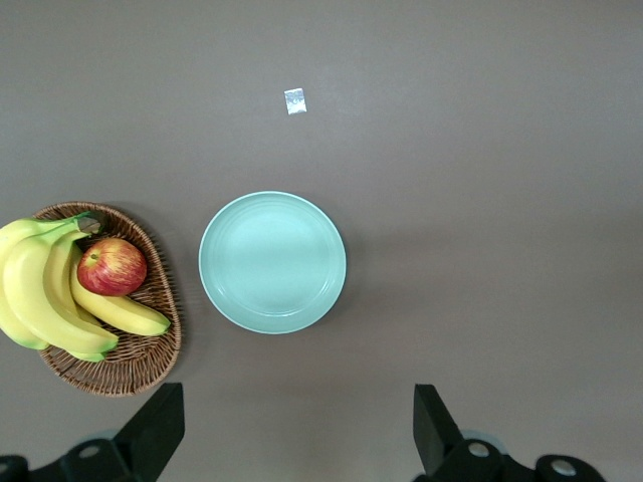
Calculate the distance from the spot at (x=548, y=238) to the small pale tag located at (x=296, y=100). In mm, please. 392 millimetres.
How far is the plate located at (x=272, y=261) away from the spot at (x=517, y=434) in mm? 467 millimetres.
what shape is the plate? round, like a circle
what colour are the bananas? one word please yellow
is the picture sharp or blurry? it's mostly sharp, with the fruit and basket clearly visible.
